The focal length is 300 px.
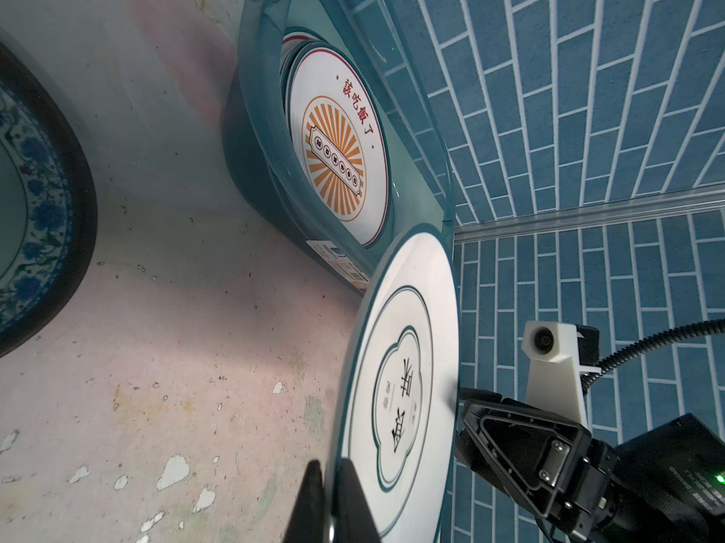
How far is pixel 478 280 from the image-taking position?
82.9 cm

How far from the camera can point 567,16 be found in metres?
0.397

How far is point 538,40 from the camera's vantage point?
422 millimetres

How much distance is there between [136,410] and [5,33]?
0.193 metres

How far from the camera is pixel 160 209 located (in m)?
0.190

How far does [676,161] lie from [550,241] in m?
0.231

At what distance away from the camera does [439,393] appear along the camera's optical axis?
0.202 meters

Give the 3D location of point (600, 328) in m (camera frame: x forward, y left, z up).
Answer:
(0.679, -0.485, -0.114)

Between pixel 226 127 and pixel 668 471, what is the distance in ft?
1.322

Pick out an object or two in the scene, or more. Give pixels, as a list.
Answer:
- green light (720,479)
- ribbed black hose (676,332)

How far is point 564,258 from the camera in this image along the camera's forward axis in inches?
29.63

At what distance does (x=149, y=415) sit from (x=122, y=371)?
0.032 m

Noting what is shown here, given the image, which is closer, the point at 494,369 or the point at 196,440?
the point at 196,440

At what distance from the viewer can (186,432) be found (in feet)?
0.630

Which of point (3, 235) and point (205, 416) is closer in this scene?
point (3, 235)

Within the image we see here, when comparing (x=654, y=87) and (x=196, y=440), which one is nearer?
(x=196, y=440)

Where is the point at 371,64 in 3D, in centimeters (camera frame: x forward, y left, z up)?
(44.8, -0.9, 27.0)

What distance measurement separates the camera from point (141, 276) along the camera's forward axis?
0.578 feet
